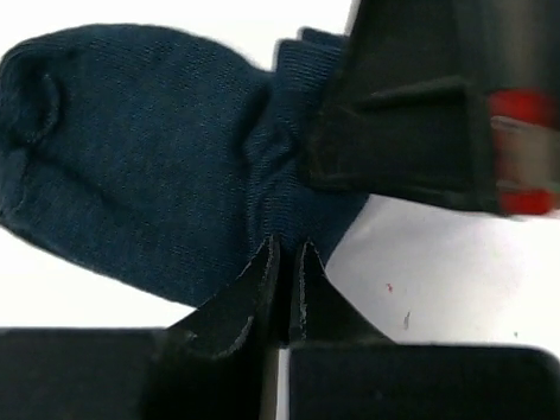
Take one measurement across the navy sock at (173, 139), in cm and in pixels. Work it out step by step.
True span ≈ 8.9 cm
Opposite edges: (169, 298), (176, 30)
Span in the image = √((176 - 169)² + (298 - 30)²) = 268 px
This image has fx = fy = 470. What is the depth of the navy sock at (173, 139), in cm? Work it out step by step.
Distance = focal length × true span / span in the image = 470 × 8.9 / 268 = 15.6 cm
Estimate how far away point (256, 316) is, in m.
0.086
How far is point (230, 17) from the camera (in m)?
0.160
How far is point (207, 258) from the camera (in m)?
0.153
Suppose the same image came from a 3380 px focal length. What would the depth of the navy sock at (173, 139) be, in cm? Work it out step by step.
Distance = focal length × true span / span in the image = 3380 × 8.9 / 268 = 112.2 cm
